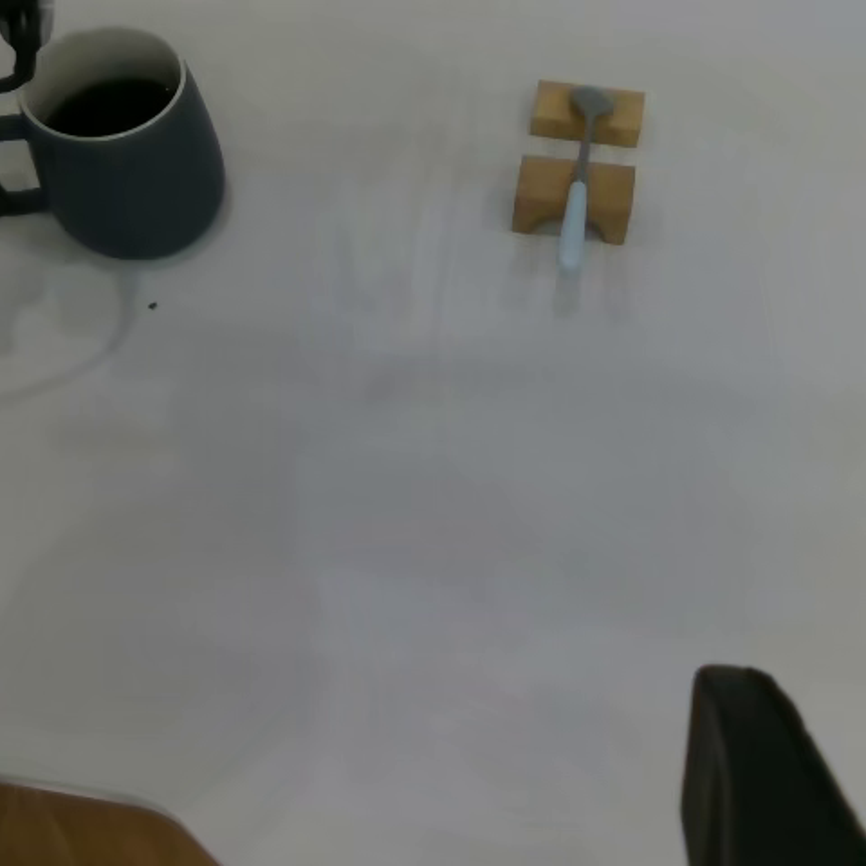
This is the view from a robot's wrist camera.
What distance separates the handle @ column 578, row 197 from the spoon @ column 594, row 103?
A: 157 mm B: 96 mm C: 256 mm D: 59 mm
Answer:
B
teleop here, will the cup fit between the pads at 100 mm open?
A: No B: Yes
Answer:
B
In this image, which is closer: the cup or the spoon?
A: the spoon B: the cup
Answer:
B
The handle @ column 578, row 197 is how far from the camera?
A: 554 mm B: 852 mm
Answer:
A
